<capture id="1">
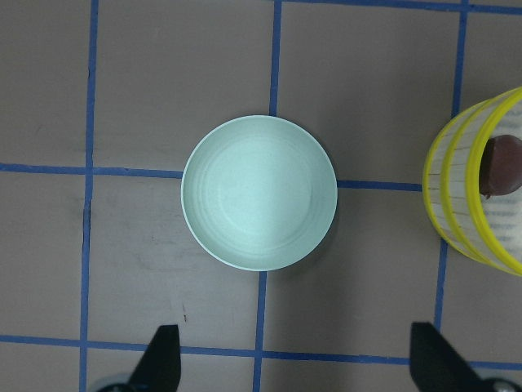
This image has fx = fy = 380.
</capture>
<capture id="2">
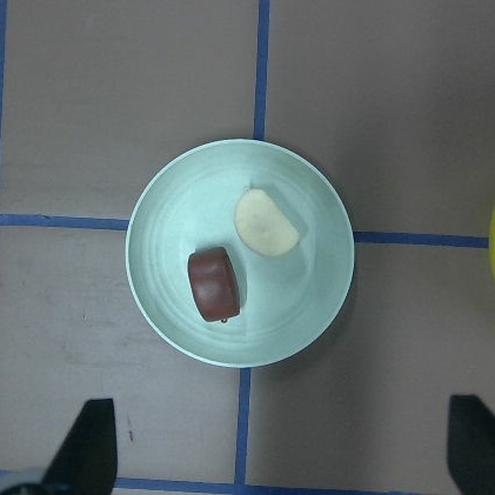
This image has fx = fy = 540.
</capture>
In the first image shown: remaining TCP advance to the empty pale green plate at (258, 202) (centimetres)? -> 35.1 cm
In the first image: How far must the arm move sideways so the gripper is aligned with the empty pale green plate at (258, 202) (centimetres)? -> 2.0 cm left
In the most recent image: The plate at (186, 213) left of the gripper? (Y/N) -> Y
